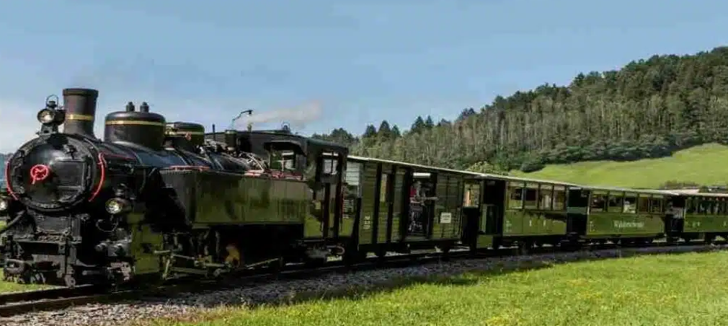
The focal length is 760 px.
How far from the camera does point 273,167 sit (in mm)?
16955

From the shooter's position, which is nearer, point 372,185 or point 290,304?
point 290,304

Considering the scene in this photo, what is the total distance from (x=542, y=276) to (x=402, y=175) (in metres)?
5.11

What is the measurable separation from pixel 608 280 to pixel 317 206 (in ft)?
24.2

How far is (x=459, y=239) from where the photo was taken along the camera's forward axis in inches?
1008

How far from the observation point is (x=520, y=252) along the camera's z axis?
28955 millimetres

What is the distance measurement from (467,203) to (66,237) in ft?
51.8

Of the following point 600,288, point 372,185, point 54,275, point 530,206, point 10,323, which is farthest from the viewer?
point 530,206

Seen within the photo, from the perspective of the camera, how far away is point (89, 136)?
13.9m

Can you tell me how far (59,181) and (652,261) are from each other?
791 inches

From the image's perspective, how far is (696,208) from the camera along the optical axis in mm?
39247

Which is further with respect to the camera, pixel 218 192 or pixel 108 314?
pixel 218 192

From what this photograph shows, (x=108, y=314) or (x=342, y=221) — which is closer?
(x=108, y=314)

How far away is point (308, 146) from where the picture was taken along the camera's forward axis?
57.3ft

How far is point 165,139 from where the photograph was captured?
15920mm

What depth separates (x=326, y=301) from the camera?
13710mm

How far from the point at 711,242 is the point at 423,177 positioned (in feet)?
84.4

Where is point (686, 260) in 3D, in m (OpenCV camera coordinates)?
(11.57, 3.48, 26.81)

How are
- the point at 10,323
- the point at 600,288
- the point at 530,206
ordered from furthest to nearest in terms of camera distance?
the point at 530,206 → the point at 600,288 → the point at 10,323

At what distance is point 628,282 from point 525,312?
23.1 feet

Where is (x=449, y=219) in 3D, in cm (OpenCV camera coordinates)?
(278, 184, 2466)

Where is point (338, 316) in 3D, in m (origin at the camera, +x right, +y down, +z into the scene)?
(-0.39, 2.37, 11.83)

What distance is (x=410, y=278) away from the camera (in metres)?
17.9
